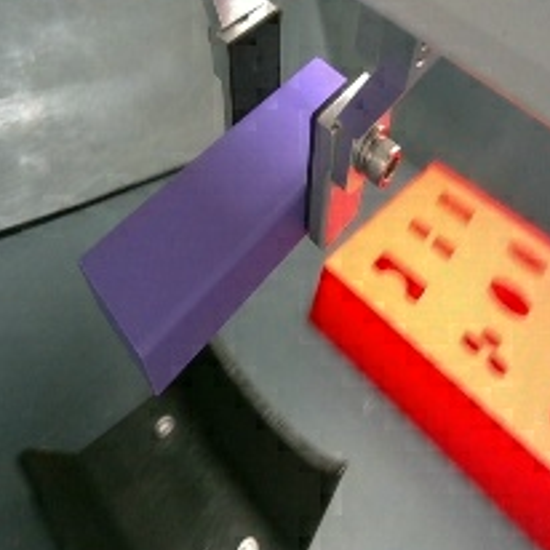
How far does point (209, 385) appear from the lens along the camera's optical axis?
258mm

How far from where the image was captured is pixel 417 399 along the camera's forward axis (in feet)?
1.018

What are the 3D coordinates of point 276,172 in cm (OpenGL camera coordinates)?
(0.0, 2.7, -14.3)

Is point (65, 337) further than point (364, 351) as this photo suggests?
No

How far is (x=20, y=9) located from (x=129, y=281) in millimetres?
340

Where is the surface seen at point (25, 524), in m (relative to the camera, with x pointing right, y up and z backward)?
(-0.134, -0.100, -0.223)

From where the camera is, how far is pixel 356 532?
0.860ft

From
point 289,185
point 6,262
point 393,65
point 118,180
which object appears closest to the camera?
point 393,65

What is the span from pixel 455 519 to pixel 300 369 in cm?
13.0

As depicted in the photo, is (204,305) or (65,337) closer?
(204,305)

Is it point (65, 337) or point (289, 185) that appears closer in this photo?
point (289, 185)

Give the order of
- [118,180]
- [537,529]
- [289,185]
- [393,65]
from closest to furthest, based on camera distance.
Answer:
[393,65]
[289,185]
[537,529]
[118,180]

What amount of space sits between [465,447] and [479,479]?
0.020 m

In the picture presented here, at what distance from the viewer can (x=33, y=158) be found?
34.8 cm

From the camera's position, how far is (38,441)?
24.9 cm

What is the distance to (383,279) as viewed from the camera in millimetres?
332

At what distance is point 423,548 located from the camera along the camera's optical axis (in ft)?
0.872

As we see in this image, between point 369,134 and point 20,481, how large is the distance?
23.7 centimetres

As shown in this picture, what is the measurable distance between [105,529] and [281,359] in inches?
6.08

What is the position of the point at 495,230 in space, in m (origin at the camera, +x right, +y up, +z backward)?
(0.223, 0.034, -0.420)

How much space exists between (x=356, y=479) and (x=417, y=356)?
0.078 m

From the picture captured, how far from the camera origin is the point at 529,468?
0.885 feet

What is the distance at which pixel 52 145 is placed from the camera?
1.177 ft
